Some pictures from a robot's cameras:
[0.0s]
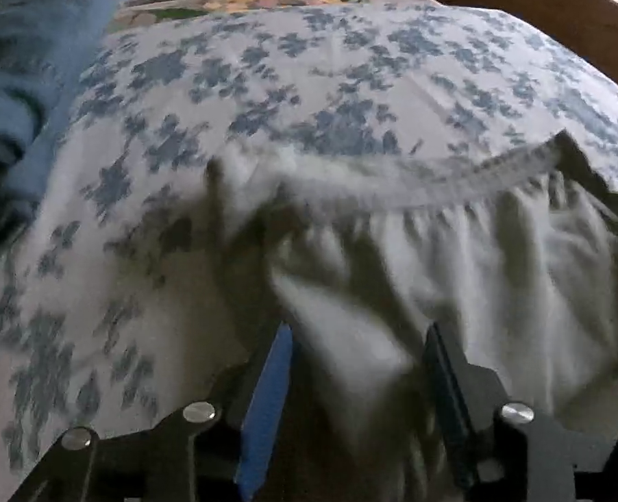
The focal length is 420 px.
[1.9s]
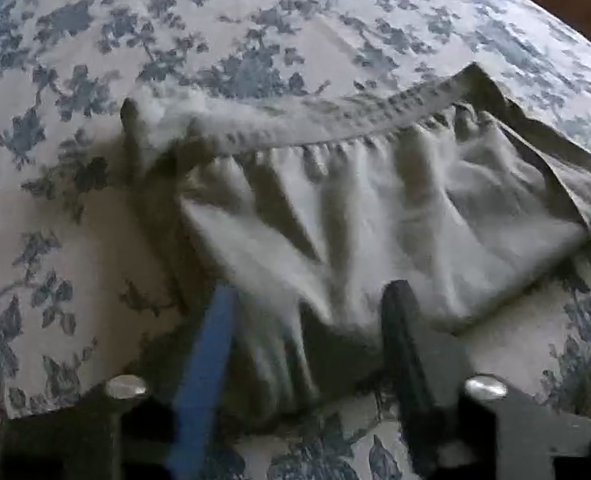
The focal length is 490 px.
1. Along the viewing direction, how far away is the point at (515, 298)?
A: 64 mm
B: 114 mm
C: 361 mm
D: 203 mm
D: 203 mm
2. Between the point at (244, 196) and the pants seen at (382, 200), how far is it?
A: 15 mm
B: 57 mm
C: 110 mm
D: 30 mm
B: 57 mm
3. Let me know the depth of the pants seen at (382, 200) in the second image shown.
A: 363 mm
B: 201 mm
B: 201 mm
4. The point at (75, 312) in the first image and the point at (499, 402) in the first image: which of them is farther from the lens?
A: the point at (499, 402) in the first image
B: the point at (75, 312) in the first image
B: the point at (75, 312) in the first image
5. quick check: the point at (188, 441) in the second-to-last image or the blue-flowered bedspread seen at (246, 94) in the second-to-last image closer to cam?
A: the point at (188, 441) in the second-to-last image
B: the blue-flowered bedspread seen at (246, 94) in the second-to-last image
A: the point at (188, 441) in the second-to-last image
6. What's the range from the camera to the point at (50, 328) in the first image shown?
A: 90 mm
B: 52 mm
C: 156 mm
C: 156 mm
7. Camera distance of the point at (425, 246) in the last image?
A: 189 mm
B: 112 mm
A: 189 mm
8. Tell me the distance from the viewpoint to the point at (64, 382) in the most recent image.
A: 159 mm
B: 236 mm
A: 159 mm
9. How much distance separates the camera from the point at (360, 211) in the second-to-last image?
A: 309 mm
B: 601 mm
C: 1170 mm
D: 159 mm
D: 159 mm
